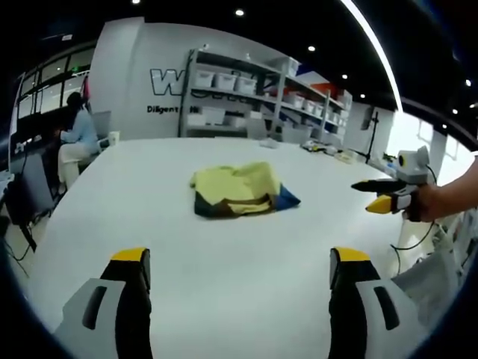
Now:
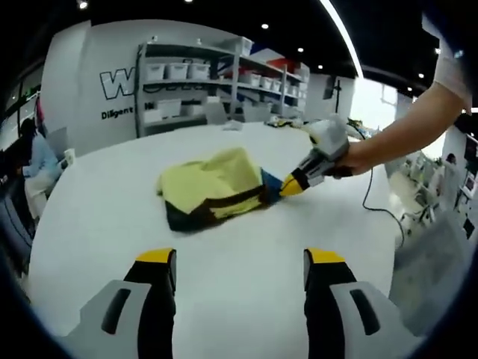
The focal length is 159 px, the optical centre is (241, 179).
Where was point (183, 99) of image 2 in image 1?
[227, 110]
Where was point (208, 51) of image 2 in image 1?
[255, 67]
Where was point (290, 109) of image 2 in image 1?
[330, 136]
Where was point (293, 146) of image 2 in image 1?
[323, 172]
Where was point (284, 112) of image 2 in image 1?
[324, 138]
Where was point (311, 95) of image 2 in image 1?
[351, 124]
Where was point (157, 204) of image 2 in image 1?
[187, 193]
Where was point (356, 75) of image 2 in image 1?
[396, 108]
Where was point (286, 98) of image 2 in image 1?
[326, 124]
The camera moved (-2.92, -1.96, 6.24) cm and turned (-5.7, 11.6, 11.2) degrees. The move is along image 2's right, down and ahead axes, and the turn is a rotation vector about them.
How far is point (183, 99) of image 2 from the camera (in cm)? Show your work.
Same point in image 1: (227, 110)
Lens distortion: too large to triangulate
Depth ~ 239.5 cm
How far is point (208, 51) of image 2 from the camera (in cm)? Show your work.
Same point in image 1: (255, 67)
Lens distortion: too large to triangulate
Depth ~ 186.5 cm
